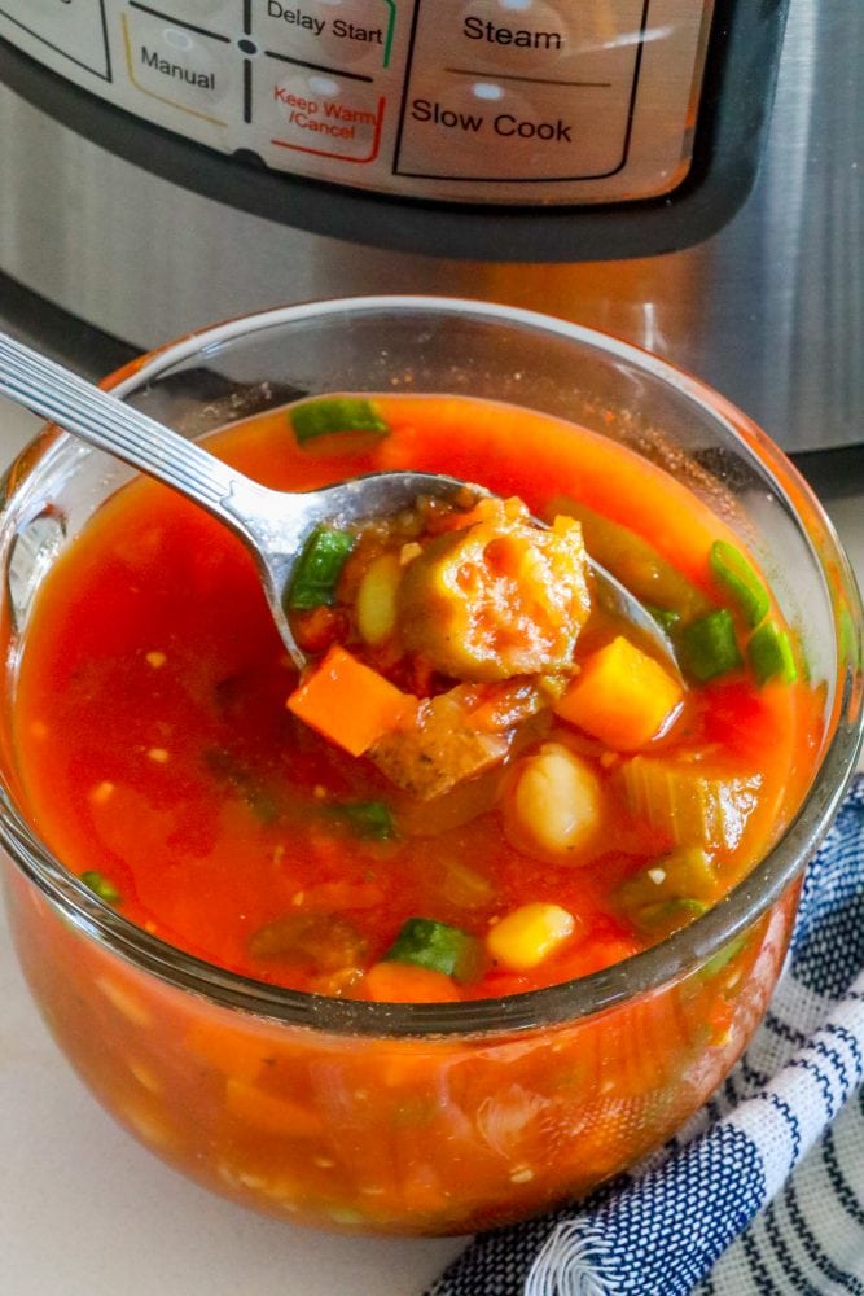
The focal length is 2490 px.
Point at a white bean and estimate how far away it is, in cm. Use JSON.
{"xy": [556, 801], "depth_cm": 32.9}
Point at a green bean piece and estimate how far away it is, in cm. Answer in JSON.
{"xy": [336, 417], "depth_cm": 38.2}
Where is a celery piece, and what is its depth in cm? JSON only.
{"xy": [689, 800], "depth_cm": 33.3}
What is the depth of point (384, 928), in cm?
32.4
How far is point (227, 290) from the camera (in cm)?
39.6
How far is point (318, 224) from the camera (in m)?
0.376
